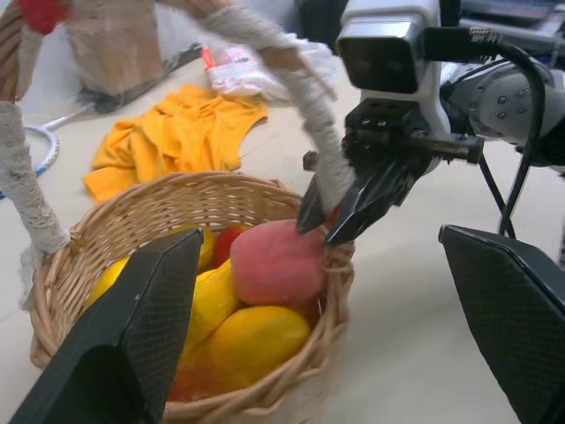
The point at column 319, row 103 is at a depth of 16 centimeters.
The scene depth at the point at column 524, row 321 is 7 centimeters.
In camera coordinates, the point at column 64, row 155 has a depth of 51 centimeters.
The distance between the lens and the point at column 234, row 352 is 21 centimeters.
From the viewpoint of this photo, the point at column 304, row 273 is 21 centimeters away.
The camera's distance to the point at column 23, row 162 comes out to 17 centimeters.
